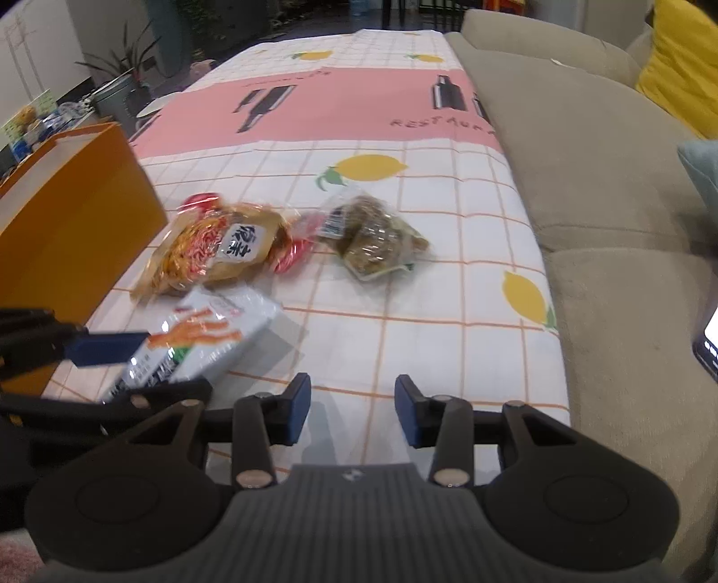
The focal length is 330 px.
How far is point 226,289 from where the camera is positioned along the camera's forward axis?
7.71 inches

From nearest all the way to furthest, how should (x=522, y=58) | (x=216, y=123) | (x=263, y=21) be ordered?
1. (x=216, y=123)
2. (x=522, y=58)
3. (x=263, y=21)

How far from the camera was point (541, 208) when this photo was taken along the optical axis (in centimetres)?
26.1

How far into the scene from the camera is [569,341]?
0.620ft

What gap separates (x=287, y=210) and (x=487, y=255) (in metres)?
0.161

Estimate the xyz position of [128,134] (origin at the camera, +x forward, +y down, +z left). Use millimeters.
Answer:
(1290, -873, 1161)

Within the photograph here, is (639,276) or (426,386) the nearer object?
(426,386)

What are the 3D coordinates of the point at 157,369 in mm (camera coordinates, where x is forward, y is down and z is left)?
(151, 34, 101)

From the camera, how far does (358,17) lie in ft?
10.048

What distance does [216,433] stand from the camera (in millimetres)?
82

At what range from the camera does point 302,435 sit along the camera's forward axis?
166mm

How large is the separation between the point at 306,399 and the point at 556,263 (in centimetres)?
22.0

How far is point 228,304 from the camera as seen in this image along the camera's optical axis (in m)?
0.176

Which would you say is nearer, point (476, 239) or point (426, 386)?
point (426, 386)

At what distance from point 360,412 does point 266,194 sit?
209mm

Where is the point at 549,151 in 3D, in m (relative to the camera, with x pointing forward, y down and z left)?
(0.309, -0.173, -0.223)

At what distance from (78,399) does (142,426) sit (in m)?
0.193

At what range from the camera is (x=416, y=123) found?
341 mm

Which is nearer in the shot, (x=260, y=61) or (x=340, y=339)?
(x=340, y=339)

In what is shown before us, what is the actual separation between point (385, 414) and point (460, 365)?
50 millimetres

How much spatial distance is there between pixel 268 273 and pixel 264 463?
180 mm

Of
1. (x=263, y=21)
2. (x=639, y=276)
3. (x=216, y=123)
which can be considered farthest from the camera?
(x=263, y=21)

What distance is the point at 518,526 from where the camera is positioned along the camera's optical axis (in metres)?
0.042
